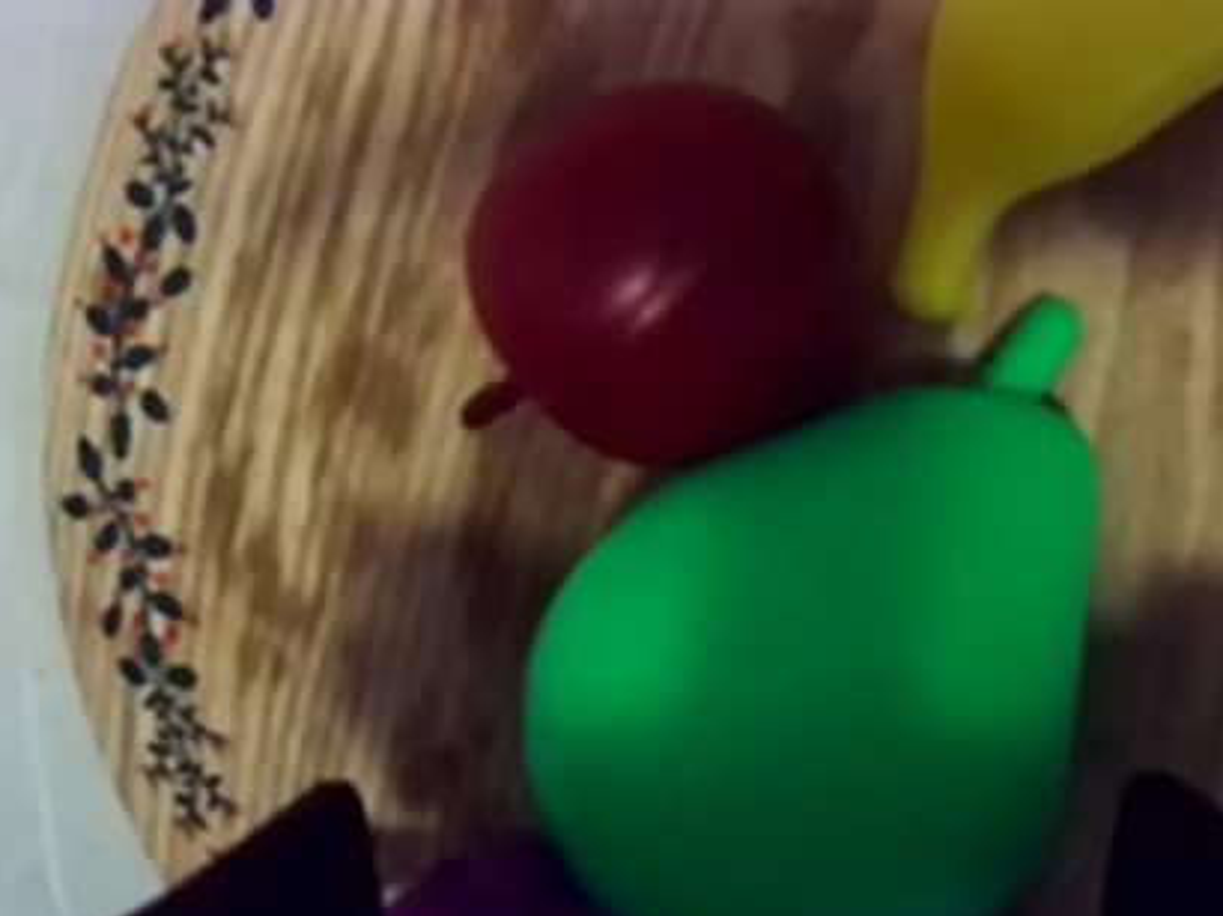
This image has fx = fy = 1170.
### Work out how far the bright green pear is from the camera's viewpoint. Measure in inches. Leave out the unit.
4.9

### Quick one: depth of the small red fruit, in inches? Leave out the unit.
4.9

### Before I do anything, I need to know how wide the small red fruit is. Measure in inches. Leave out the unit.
1.9

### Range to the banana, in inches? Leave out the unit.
5.1

